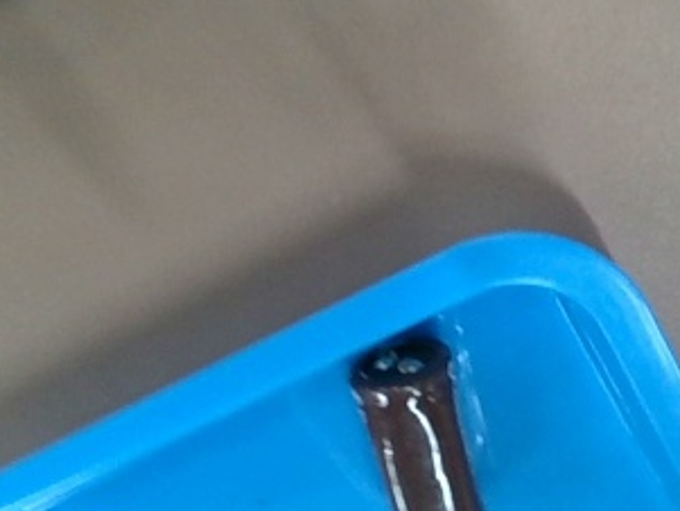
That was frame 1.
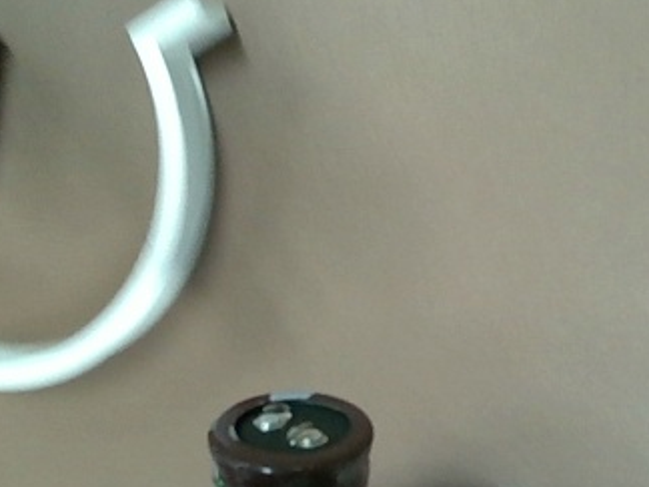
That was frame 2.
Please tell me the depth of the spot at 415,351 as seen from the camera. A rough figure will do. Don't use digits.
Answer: twenty-seven centimetres
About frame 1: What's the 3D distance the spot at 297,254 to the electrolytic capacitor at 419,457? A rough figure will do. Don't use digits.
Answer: seven centimetres
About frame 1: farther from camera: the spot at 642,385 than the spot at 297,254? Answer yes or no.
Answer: no
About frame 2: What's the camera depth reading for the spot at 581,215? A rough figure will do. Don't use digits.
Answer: twenty-five centimetres
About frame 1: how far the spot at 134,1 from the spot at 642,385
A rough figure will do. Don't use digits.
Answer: seventeen centimetres
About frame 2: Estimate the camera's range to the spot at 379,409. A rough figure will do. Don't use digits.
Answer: twenty-seven centimetres
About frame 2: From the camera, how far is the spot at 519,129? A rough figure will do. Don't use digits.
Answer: twenty-five centimetres
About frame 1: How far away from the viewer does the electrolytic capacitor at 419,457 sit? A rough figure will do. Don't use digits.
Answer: twenty-four centimetres
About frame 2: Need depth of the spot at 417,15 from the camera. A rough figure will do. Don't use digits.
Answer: twenty-five centimetres
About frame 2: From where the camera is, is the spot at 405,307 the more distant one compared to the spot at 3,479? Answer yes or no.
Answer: no
